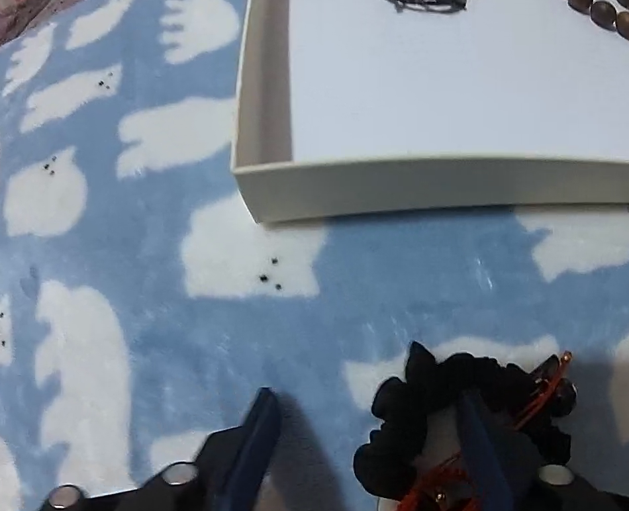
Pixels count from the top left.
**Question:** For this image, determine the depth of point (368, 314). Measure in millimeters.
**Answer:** 135 millimeters

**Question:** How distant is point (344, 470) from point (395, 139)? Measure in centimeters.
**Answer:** 12.7 centimeters

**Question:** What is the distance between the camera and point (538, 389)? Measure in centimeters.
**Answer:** 10.8 centimeters

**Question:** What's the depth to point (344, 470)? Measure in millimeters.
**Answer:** 115 millimeters

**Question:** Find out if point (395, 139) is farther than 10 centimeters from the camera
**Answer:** yes

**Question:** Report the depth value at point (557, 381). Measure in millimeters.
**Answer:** 109 millimeters

